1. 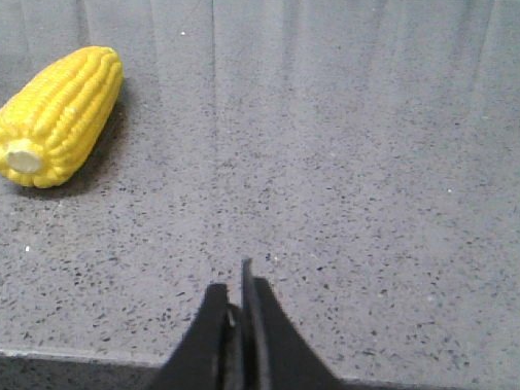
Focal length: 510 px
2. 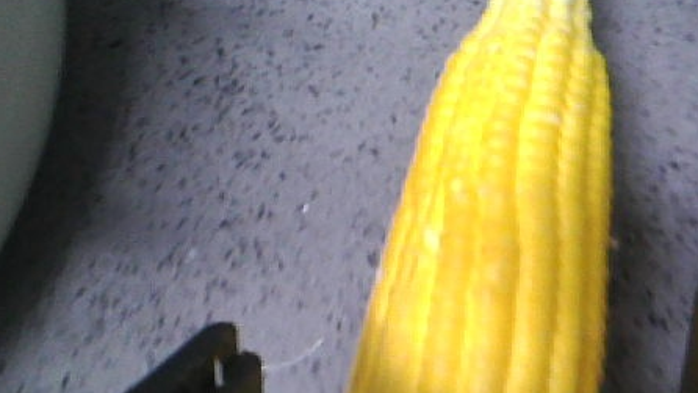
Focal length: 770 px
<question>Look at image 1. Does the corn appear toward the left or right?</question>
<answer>left</answer>
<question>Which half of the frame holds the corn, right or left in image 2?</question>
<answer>right</answer>
